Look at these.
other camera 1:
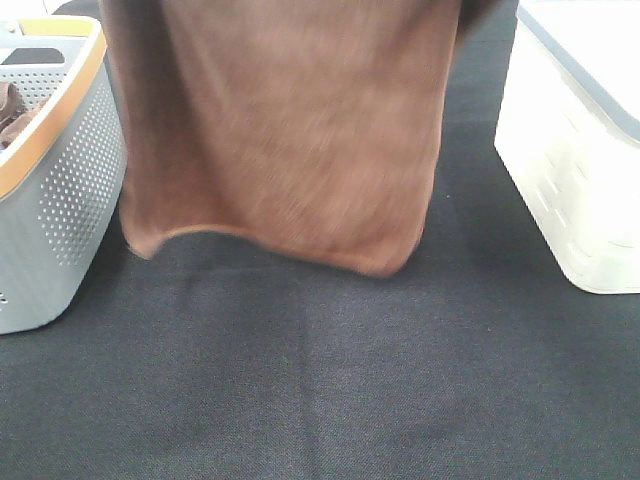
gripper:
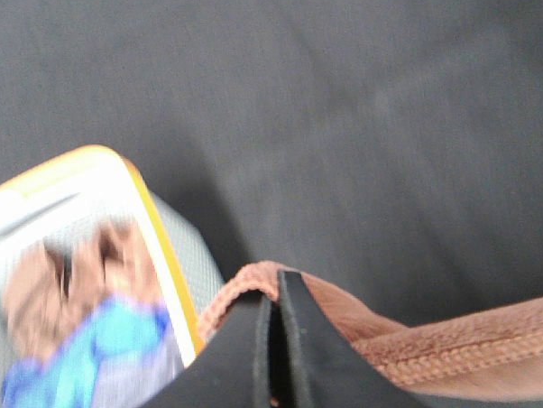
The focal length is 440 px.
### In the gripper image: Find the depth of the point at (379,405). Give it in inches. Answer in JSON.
{"estimate_in": 2.5}

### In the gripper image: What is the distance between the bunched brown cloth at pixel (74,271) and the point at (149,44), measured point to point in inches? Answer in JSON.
{"estimate_in": 16.2}

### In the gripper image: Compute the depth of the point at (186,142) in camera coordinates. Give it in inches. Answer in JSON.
{"estimate_in": 25.3}

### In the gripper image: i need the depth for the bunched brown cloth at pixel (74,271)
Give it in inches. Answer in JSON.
{"estimate_in": 20.0}

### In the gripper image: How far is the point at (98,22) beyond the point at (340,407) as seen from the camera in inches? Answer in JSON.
{"estimate_in": 28.7}

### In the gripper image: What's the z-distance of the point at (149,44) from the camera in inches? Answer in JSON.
{"estimate_in": 29.0}

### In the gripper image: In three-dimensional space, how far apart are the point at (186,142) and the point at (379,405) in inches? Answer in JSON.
{"estimate_in": 23.9}

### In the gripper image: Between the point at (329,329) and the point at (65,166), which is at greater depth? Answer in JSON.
{"estimate": "point at (65,166)"}

